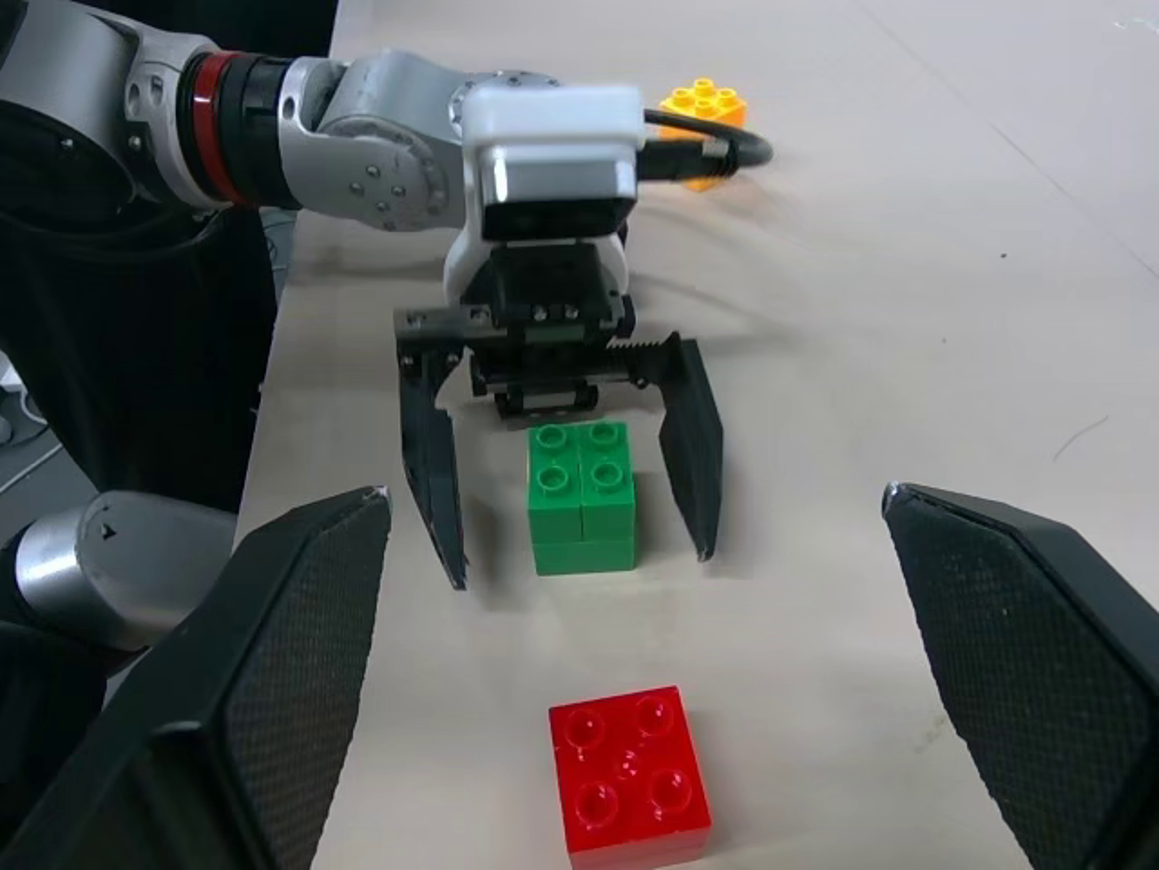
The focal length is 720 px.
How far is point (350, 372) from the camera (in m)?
0.285
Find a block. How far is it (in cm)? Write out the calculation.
Pixel: (634, 802)
Opposite edges: (559, 795), (698, 770)
Size in pixels = √((698 - 559)² + (795 - 770)²) = 141 px
Real size ≈ 3.0 cm
Distance from the camera = focal length · real size / size in pixels = 720 · 3.0 / 141 = 15.3 cm
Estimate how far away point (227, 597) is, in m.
0.067
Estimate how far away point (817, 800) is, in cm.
17.4
